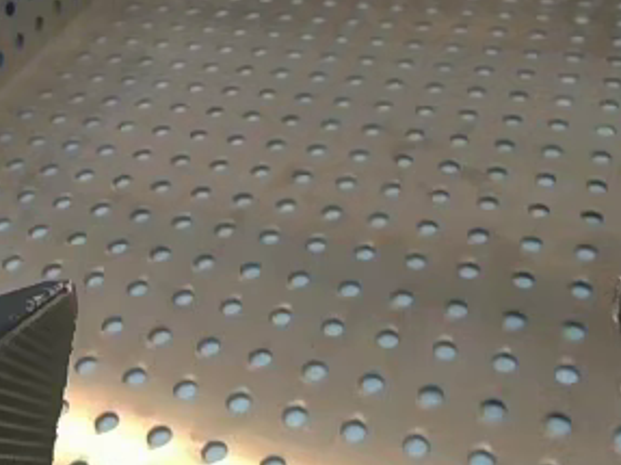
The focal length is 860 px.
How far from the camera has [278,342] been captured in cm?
26.5

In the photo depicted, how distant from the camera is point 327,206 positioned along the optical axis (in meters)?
0.312

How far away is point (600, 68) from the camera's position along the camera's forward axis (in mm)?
367

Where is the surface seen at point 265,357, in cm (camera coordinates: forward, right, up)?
(26.4, -1.5, -3.9)

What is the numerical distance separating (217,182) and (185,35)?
0.409 ft

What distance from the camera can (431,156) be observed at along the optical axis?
32.8 centimetres

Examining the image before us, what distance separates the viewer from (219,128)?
0.355 metres

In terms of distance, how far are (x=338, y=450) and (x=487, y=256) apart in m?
0.088

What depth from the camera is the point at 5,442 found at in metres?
0.075

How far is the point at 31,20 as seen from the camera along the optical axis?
414mm

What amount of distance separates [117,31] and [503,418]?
28.8 cm

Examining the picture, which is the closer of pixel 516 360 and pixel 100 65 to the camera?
pixel 516 360

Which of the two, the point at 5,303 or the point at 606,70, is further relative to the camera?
the point at 606,70

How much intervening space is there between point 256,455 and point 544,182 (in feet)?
0.490

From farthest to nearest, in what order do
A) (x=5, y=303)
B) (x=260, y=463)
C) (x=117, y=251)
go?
(x=117, y=251), (x=260, y=463), (x=5, y=303)

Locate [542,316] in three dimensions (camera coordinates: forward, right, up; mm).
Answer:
(266, 69, -26)

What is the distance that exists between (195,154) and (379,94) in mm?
83

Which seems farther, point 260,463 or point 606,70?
point 606,70

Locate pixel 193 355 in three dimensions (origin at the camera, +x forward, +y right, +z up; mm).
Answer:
(265, -37, -38)

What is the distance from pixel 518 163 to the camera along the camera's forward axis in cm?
32.2

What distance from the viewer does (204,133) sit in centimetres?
35.5

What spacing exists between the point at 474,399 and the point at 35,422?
179mm

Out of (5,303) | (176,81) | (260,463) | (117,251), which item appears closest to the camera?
(5,303)
